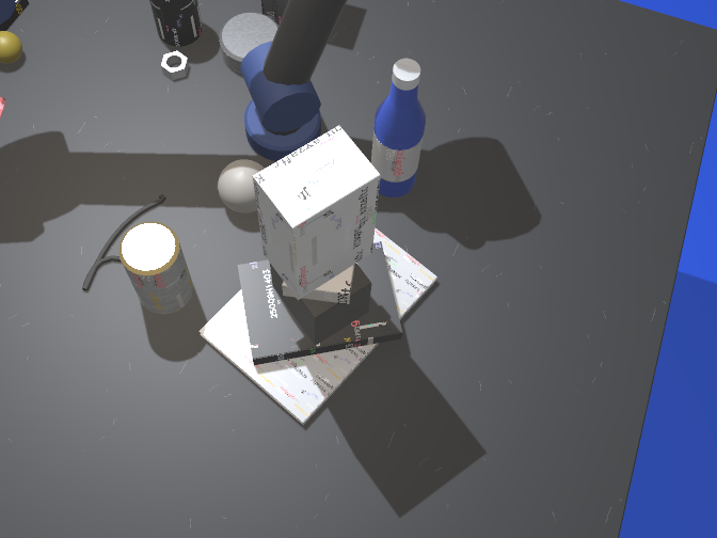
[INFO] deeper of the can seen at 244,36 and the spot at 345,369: the can seen at 244,36
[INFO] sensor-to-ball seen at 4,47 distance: 122cm
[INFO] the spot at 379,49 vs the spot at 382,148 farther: the spot at 379,49
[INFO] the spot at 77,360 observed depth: 108cm
